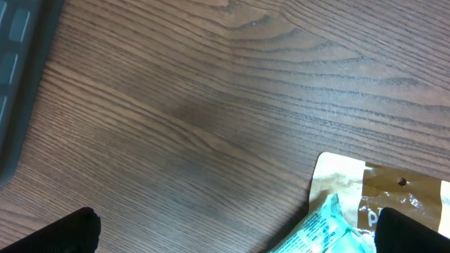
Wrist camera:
Would it be false to say the beige packet at [444, 205] is to the left of the teal packet at [322, 249] from the camera's view?
yes
Imagine looking back at the camera from the far side of the scene. Would the teal packet at [322, 249] be on your right or left compared to the beige packet at [444, 205]?
right
